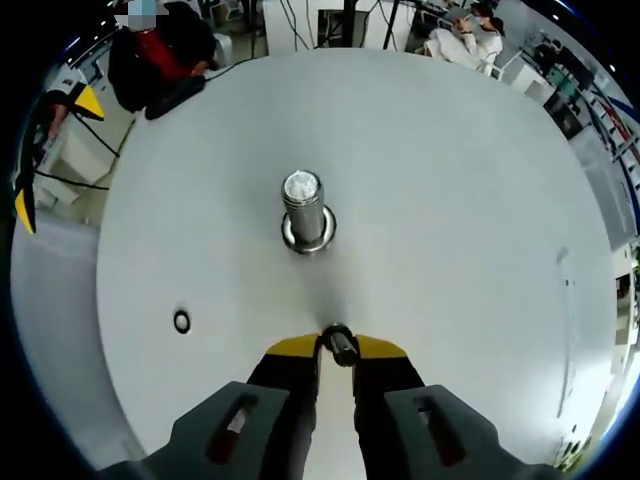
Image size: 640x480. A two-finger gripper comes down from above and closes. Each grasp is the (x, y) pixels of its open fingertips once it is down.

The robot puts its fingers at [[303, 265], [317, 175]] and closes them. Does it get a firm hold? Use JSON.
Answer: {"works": true}

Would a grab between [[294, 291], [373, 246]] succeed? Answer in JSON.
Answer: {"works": false, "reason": "misses"}

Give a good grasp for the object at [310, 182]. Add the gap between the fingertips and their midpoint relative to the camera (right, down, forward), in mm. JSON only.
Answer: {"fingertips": [[271, 223], [343, 212]], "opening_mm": 40, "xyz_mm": [-12, -15, 115]}

